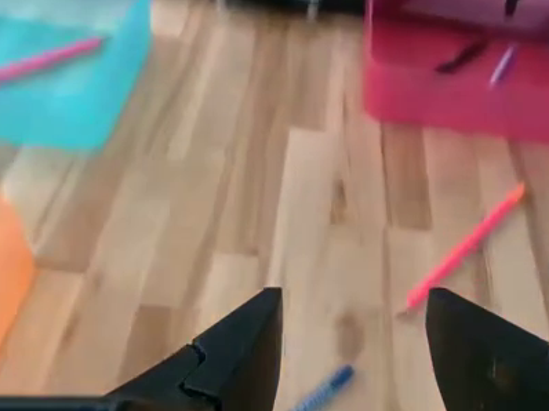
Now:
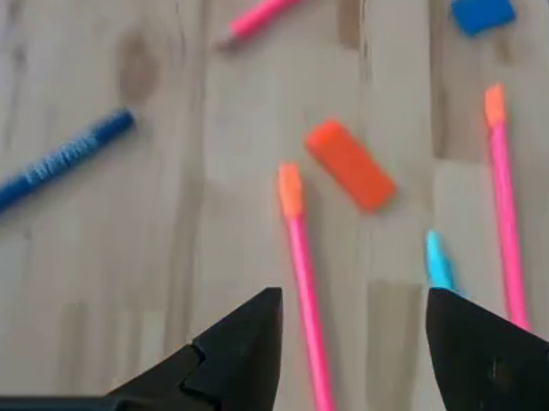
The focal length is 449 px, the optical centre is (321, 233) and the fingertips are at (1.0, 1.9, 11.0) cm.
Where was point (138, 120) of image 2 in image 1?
[355, 370]
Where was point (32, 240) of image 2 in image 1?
out of view
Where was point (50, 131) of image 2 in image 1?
[303, 382]
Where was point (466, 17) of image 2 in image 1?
out of view
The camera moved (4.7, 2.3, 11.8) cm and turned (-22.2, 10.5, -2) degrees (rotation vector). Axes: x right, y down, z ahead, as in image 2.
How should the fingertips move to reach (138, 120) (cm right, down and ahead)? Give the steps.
In image 1: (355, 370)
Lens distortion: small
Corrected for the turn = (355, 370) rotated by (22.2, -10.5, 2) degrees = (270, 191)
Shift in x = 270 - 138 = 132 px
Pixels from centre = 270 - 321 = -51 px
Depth = (focal length · move right - pixels from centre · move ahead) / shift = (449 · 4.7 - (-51) · 11.8) / 132 = (2110.3 - (-601.8)) / 132 = 2712.1 / 132 = 20.5 cm
Right of the camera = (x - centre x) · depth / focal length = (138 - 321) · 20.5 / 449 = -8.4 cm
Down from the camera = (y - centre y) · depth / focal length = (120 - 233) · 20.5 / 449 = -5.2 cm
Offset = (right, down, depth) - fingertips = (-8.4, -5.2, 20.5) - (1.0, 1.9, 11.0) = (-9.4, -7.1, 9.5) cm
Between the fingers? no
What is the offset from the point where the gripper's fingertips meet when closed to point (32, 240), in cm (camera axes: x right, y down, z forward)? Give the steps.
In image 1: out of view, so can't triangulate
Depth by eye ≈ 18.4 cm
Right of the camera ≈ -12.0 cm
Down from the camera ≈ 0.3 cm
Offset = (right, down, depth) - fingertips = (-12.0, 0.3, 18.4) - (1.0, 1.9, 11.0) = (-13.0, -1.6, 7.4) cm
Between the fingers? no
